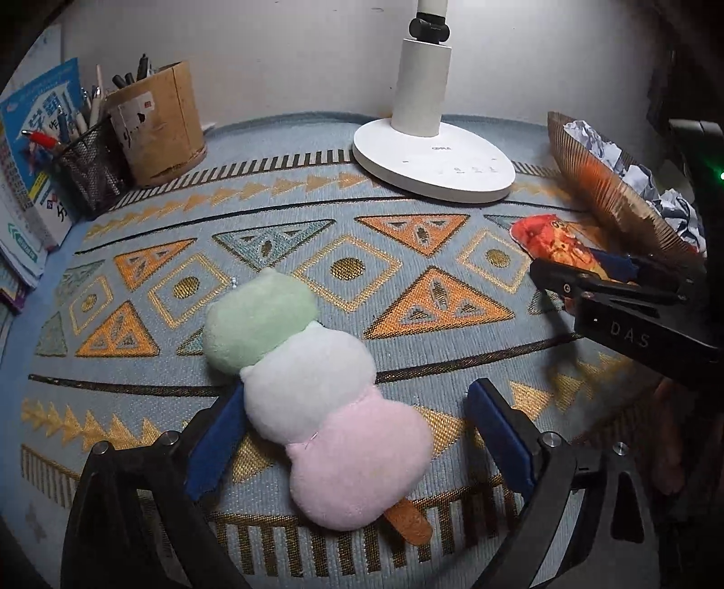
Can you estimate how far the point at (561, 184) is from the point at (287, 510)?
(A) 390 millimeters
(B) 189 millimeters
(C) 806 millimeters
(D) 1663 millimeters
A
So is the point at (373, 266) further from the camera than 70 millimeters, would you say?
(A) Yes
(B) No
A
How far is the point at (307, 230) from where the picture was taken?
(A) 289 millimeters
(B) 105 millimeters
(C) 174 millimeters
C
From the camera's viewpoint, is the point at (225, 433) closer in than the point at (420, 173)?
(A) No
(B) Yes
B
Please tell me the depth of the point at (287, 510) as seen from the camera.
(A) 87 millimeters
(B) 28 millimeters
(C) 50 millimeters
A
